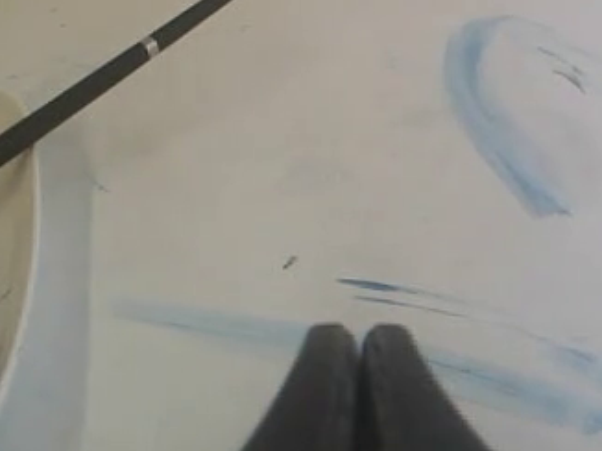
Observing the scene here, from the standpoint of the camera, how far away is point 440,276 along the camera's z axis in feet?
1.098

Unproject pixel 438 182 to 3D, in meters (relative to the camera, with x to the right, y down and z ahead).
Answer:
(0.057, -0.018, 0.374)

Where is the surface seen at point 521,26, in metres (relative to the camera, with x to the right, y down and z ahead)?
(0.112, -0.101, 0.453)

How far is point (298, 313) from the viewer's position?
0.331 metres

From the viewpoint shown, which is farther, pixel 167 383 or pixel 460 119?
pixel 460 119

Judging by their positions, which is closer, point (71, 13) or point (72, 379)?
point (72, 379)

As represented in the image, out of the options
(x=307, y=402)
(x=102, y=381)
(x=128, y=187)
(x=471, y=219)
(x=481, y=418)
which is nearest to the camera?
(x=307, y=402)

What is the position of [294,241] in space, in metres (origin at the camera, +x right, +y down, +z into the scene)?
(-0.002, 0.006, 0.359)

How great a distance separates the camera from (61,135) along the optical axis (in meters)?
0.433

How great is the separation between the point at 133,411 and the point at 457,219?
140 millimetres

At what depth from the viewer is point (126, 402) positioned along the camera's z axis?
313 millimetres

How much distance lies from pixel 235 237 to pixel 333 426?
10.85 inches

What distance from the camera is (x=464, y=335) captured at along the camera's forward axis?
313 millimetres

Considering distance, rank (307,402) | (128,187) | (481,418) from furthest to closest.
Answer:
1. (128,187)
2. (481,418)
3. (307,402)

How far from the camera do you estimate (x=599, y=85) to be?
40.8 centimetres

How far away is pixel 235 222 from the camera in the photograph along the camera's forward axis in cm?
37.2

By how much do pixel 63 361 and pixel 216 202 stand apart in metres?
0.092

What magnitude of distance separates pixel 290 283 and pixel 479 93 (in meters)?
0.141

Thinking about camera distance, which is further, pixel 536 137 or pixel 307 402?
pixel 536 137

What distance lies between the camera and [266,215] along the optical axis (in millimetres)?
372

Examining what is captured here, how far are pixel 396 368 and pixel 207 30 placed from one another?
16.18 inches

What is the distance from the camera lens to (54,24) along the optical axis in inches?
20.36

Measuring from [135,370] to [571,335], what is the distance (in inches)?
5.87
